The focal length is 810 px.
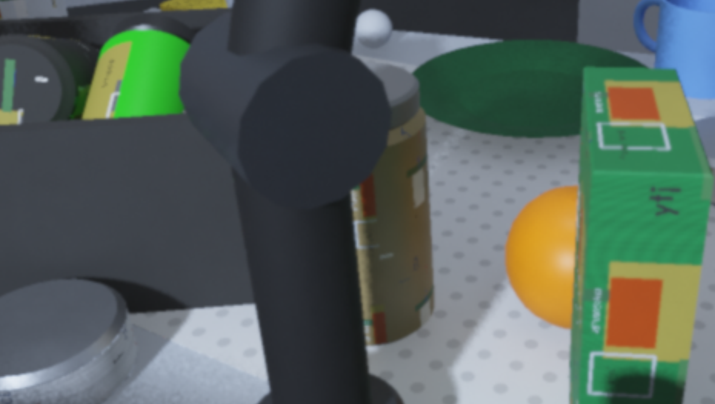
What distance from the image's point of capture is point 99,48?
24.06 inches

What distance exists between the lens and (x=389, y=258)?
0.414 meters

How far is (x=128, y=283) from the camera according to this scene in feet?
1.585

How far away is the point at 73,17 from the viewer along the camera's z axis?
1.988 feet

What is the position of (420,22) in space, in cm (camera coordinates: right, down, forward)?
(22.5, -63.9, 285.6)

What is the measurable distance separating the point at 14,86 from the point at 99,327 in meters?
0.163

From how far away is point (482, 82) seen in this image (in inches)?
29.35

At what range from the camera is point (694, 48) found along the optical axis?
2.193 feet

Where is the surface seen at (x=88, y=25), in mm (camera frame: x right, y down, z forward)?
(-191, -127, 602)

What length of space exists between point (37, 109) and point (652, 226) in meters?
0.377

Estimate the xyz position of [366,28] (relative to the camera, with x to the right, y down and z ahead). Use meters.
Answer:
(0.010, -0.179, 0.833)

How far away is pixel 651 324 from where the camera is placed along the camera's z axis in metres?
0.274

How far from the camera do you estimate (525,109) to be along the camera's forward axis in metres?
0.685

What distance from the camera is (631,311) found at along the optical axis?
0.273m
